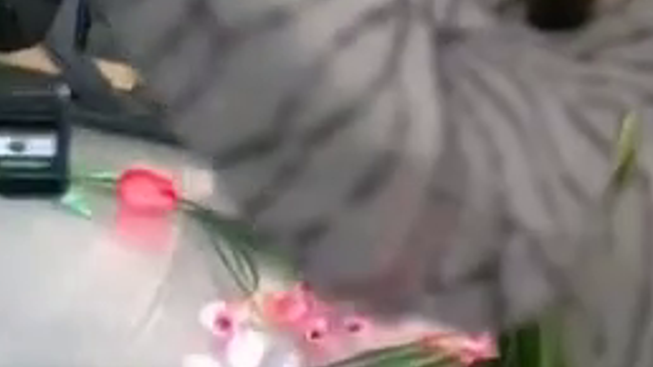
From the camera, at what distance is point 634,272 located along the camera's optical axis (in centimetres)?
6.0

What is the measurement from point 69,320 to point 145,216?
16.1cm

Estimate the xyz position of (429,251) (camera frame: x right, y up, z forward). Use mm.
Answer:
(8, -5, 63)

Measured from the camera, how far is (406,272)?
6.4 centimetres

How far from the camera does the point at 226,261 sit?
675 millimetres

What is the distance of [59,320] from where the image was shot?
0.56 meters

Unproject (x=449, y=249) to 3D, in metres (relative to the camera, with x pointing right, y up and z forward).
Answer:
(0.009, -0.005, 0.062)

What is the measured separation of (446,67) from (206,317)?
0.56 meters

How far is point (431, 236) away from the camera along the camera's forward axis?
62 mm

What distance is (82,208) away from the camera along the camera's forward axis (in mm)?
698

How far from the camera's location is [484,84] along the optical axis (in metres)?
0.06

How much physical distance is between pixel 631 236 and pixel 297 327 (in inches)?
22.35

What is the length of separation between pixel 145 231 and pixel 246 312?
12.4cm

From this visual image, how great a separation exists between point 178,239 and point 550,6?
64.5 centimetres

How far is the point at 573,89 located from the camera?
0.06 m

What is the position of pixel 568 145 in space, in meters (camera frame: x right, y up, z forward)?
(0.018, 0.003, 0.061)

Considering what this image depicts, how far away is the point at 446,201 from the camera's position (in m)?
0.06
